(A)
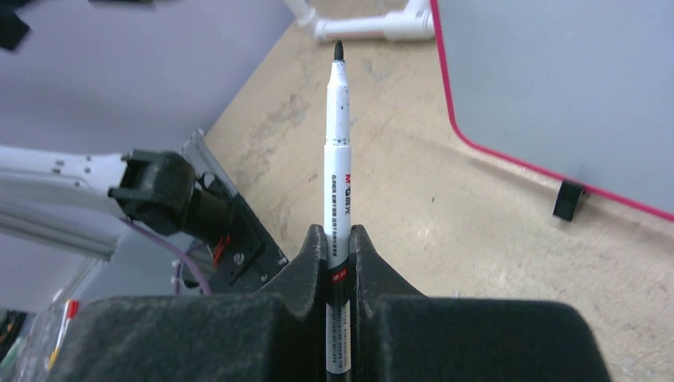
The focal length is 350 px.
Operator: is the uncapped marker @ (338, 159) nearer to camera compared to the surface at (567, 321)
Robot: nope
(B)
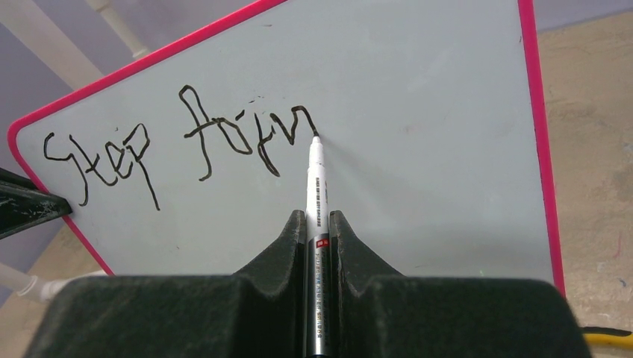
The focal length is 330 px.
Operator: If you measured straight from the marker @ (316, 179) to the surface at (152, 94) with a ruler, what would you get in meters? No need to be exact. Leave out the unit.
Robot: 0.13
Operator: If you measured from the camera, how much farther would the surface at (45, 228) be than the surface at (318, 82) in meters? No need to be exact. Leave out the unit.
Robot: 0.49
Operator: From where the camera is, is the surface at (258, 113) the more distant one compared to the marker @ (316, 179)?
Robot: yep
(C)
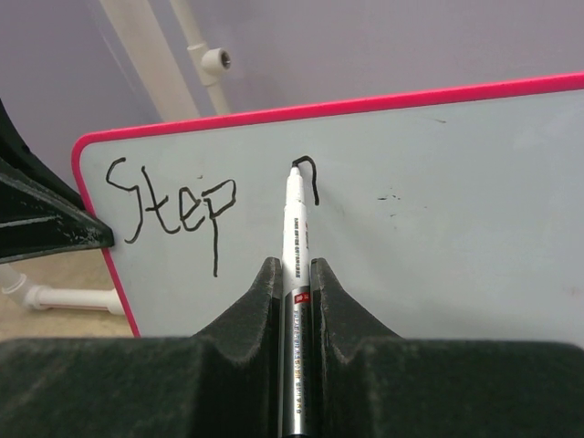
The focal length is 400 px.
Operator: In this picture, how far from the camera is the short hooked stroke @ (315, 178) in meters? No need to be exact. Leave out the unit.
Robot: 0.20
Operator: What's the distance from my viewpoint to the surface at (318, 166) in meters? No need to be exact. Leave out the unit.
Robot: 0.19
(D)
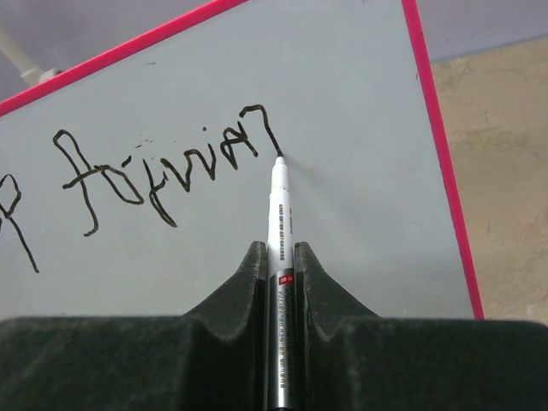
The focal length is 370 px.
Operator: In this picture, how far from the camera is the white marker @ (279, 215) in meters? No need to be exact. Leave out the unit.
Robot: 0.15
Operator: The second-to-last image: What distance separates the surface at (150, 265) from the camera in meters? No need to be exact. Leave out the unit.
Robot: 0.26
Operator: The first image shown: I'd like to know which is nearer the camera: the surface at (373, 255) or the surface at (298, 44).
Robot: surface at (373, 255)
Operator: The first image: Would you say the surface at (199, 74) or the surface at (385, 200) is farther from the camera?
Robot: surface at (199, 74)
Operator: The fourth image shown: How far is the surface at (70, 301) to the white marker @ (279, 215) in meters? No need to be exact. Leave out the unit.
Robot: 0.18
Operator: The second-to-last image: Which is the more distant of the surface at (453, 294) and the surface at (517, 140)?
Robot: surface at (453, 294)
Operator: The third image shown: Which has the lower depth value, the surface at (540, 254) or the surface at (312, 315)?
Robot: surface at (312, 315)
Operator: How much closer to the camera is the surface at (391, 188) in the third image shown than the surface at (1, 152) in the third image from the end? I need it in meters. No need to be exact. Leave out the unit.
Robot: 0.46
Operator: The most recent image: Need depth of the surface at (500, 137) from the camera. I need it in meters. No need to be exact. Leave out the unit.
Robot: 0.40
